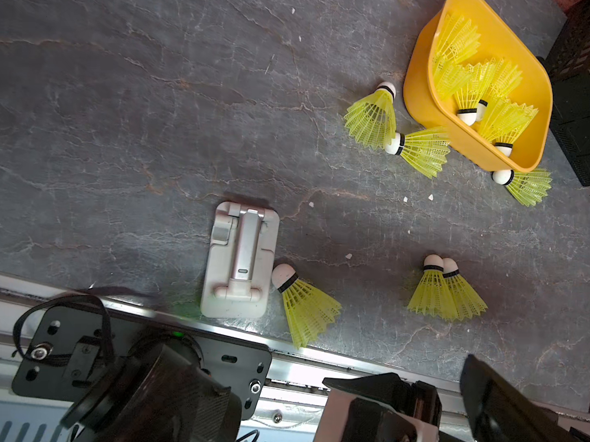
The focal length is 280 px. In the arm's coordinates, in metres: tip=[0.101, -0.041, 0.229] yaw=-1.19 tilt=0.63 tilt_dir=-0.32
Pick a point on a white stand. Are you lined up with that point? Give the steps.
White stand: at (240, 258)
Going straight down, the gripper lands at: (247, 275)
Error right in the image ~ -0.007 m
Error up in the image ~ 0.016 m
Image right, in the arm's axes = (cos(yaw), sin(yaw)) = (cos(-1.19), sin(-1.19)) = (0.372, -0.928)
Image up, in the arm's axes = (-sin(yaw), cos(yaw)) = (0.928, 0.372)
Move = error right * image right + error up * image up = -0.007 * (0.372, -0.928) + 0.016 * (0.928, 0.372) = (0.012, 0.012) m
Target = tip + move = (0.101, -0.041) + (0.012, 0.012) = (0.113, -0.029) m
Distance to move = sqrt(0.012**2 + 0.012**2) = 0.017 m
Lined up (within 0.02 m)? 0.017 < 0.02, so yes
